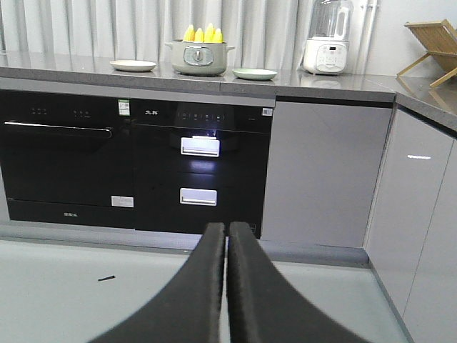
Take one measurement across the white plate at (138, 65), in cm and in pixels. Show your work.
True size ~ 17.8 cm
Edges: (112, 65), (155, 65)
Size in pixels = 155 - 112 = 43 px
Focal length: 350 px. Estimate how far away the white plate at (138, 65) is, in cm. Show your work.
Distance from the camera = focal length * true size / size in pixels = 350 * 17.8 / 43 = 144.9 cm
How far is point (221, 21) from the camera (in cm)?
192.1
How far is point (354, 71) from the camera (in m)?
1.95
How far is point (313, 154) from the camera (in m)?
1.49
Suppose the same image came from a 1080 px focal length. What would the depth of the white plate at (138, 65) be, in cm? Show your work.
Distance from the camera = focal length * true size / size in pixels = 1080 * 17.8 / 43 = 447.1 cm
